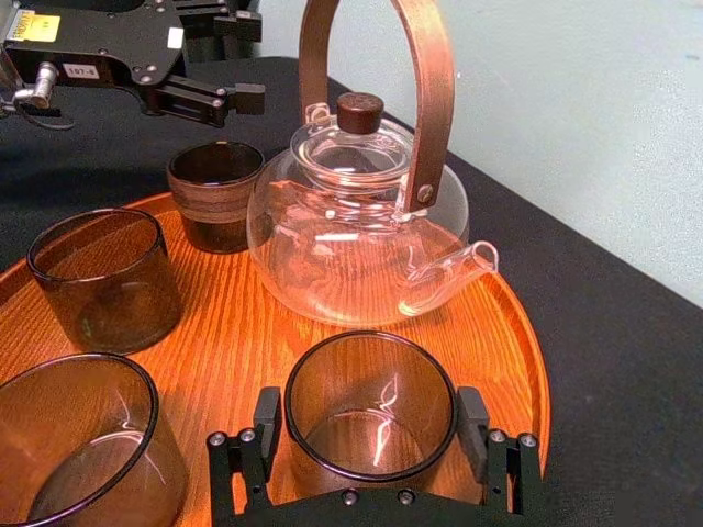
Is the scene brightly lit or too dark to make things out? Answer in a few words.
Bright enough to see clearly
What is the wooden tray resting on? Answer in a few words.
A black-covered surface
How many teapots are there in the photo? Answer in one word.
One
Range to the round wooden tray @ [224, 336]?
26.2 centimetres.
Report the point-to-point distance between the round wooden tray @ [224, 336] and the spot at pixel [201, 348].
1.5 centimetres.
